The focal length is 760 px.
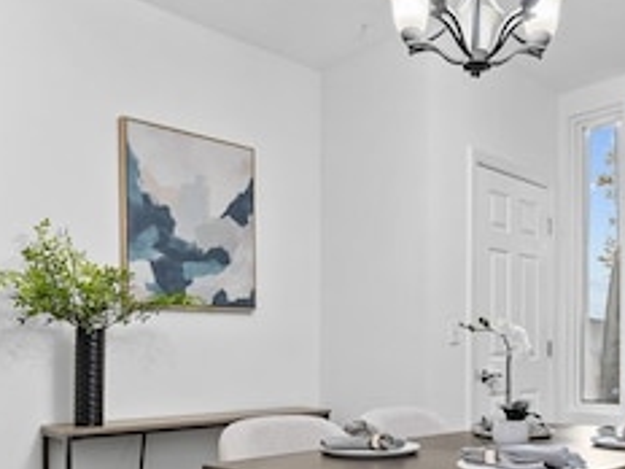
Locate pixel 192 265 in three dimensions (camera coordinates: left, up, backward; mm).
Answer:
(553, -177, -3862)

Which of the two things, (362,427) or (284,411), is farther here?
(284,411)

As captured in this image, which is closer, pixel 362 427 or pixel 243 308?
pixel 362 427

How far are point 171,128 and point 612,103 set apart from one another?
2556 mm

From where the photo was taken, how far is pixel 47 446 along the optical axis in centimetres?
325

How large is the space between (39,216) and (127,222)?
40cm

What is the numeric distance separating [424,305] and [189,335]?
1.17 metres

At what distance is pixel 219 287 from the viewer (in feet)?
12.9

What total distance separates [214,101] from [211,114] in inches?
2.9

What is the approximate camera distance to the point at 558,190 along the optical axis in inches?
186

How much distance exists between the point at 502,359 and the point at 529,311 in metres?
0.47

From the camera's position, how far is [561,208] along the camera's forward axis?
4.72 meters

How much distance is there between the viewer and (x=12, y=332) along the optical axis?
3.26m

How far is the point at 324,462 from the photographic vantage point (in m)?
1.94

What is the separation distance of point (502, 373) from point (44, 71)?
2.61 metres

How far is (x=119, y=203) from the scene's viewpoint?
12.0 feet

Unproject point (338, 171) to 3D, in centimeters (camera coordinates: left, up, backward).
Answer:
(-17, 33, -441)

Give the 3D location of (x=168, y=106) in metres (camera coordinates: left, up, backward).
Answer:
(0.64, 0.57, -3.92)

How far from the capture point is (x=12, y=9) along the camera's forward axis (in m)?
3.48

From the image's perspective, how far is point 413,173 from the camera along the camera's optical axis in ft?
13.0
